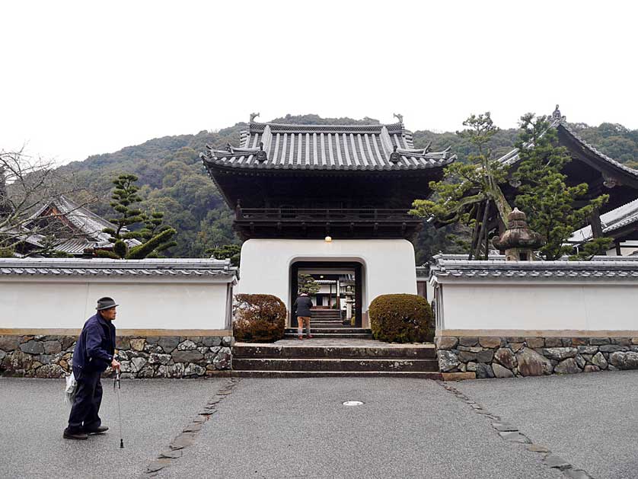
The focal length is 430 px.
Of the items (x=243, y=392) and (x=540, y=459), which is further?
(x=243, y=392)

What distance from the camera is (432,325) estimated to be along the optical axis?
9.95m

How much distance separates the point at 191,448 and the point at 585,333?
266 inches

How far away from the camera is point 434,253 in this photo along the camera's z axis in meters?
29.0

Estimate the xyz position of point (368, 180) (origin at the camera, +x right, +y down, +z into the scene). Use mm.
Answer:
(1477, -1759, 12648)

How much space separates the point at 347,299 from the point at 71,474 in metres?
21.2

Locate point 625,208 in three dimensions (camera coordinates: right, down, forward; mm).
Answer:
(13715, -1397, 19109)

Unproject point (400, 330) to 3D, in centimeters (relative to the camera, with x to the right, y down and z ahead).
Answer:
(174, 192, 905)

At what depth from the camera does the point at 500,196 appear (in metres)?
10.1

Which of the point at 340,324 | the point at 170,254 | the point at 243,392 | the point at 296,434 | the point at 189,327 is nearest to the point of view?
the point at 296,434

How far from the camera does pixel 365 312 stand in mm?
13172

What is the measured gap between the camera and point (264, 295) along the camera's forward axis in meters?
9.35

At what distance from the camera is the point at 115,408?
5402 mm

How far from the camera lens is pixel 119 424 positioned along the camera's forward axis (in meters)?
4.32

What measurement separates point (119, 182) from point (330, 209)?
7.41 meters

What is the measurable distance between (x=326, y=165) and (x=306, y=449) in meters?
9.27

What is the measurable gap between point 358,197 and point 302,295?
3.91 meters

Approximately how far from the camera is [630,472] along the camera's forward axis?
326cm

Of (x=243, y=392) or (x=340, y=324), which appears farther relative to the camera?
(x=340, y=324)

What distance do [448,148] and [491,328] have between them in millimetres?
6565

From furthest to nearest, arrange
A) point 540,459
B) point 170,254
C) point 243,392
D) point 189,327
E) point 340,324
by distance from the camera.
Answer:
point 170,254 > point 340,324 > point 189,327 > point 243,392 > point 540,459

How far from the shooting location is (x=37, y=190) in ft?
40.8

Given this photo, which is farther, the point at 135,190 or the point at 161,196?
the point at 161,196
